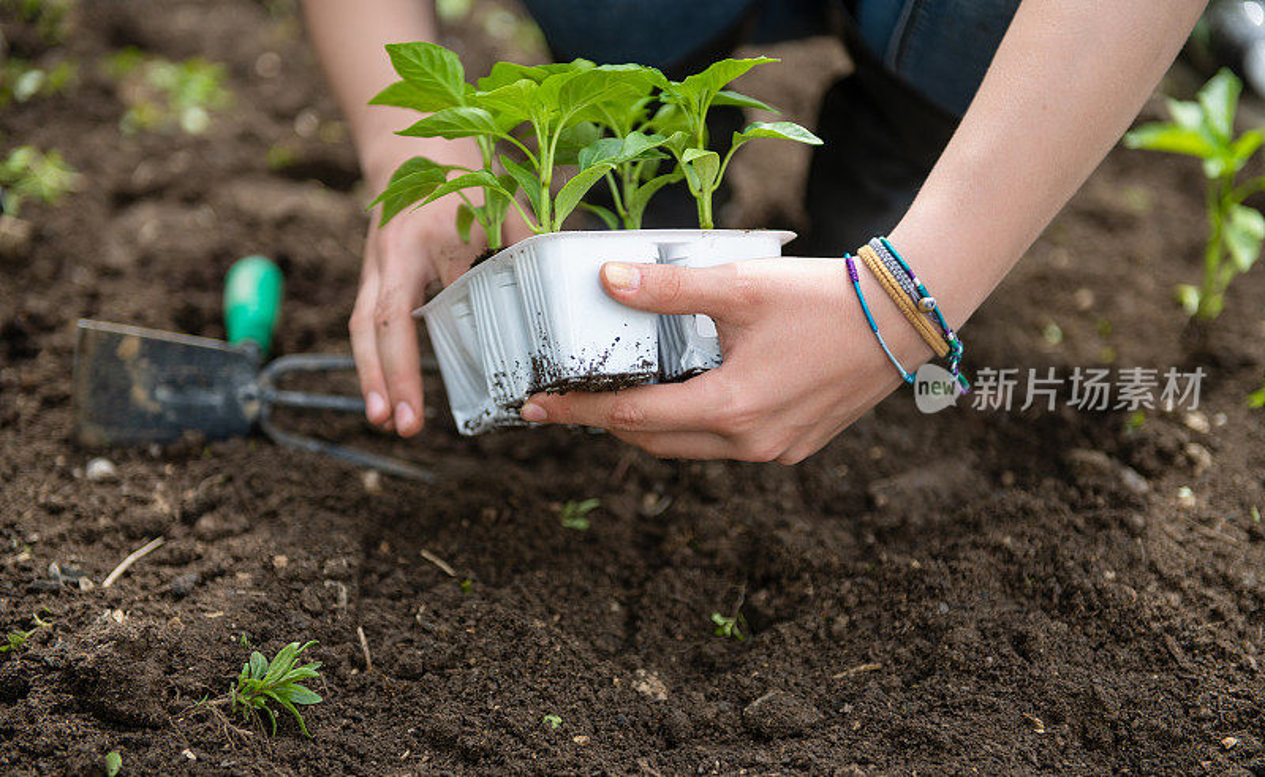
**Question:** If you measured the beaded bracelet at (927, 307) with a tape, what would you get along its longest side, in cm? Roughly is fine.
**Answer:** It's 7 cm long.

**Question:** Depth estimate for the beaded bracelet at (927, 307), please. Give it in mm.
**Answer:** Roughly 539 mm from the viewpoint.

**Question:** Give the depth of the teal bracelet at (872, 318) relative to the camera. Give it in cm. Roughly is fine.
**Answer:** Roughly 54 cm from the viewpoint.

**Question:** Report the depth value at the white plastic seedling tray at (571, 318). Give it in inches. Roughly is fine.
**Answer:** The camera is 21 in from the white plastic seedling tray at (571, 318).

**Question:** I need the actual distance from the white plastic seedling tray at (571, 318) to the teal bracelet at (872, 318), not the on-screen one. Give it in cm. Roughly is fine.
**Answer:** Approximately 12 cm.

